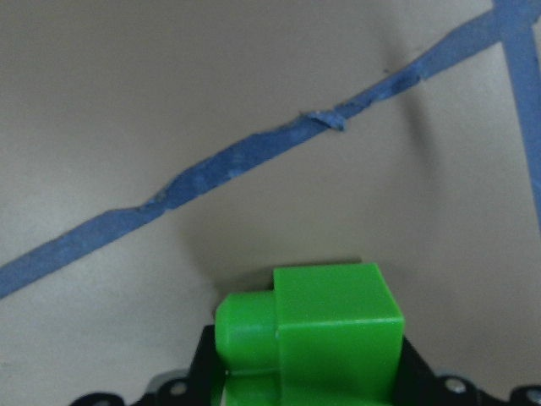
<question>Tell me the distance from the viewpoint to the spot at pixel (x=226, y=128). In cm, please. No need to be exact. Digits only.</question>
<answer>12</answer>
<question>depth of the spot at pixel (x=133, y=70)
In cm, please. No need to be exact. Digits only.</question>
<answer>11</answer>
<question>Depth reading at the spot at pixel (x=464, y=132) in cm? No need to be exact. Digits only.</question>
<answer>13</answer>
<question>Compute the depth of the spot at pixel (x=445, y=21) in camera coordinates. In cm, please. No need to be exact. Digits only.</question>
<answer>12</answer>
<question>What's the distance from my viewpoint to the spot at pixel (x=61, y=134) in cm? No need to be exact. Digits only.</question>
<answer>12</answer>
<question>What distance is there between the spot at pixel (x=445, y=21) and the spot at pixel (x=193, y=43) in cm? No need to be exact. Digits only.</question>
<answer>7</answer>
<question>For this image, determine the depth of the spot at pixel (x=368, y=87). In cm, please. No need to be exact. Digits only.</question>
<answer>12</answer>
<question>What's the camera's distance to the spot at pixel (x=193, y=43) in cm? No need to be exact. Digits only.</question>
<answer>11</answer>
